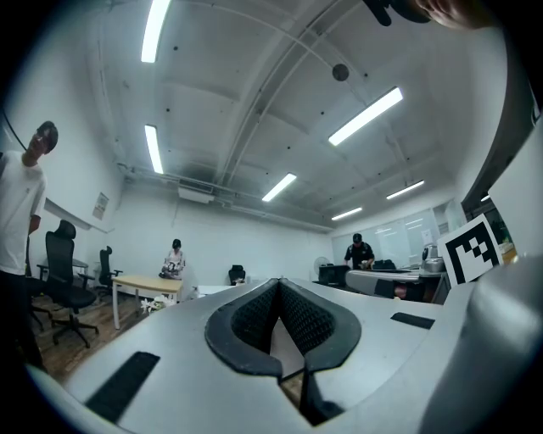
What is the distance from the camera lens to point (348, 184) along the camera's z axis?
4085mm

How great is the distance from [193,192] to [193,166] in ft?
2.315

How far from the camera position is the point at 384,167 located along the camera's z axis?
3.127m

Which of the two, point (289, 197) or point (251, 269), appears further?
point (289, 197)

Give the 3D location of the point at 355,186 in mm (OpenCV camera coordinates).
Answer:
(2982, -1121, 4145)

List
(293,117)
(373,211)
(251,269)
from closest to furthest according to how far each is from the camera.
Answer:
(293,117), (251,269), (373,211)

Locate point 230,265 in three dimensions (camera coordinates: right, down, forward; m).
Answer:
(-1.276, 1.440, 3.518)

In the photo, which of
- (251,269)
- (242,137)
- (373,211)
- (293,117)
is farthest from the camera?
(373,211)

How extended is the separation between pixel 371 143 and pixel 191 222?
5.194m

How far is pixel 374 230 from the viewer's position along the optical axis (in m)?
4.444

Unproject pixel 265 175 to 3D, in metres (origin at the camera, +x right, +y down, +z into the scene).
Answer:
(-0.258, -1.208, 3.668)

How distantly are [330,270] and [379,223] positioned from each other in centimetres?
490.5

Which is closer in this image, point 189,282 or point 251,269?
point 189,282

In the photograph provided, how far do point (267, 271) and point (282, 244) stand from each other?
1143mm

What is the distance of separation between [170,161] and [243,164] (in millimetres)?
1967

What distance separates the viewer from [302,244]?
5152mm

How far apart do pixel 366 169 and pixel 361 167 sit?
0.747ft

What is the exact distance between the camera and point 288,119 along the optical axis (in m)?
2.070

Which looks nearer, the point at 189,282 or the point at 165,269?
the point at 165,269

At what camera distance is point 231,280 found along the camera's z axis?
10.229 feet

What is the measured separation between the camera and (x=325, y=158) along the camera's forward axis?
3.071 meters

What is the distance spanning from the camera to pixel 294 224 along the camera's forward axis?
17.057 ft

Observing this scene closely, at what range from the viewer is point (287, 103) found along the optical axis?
1778 millimetres
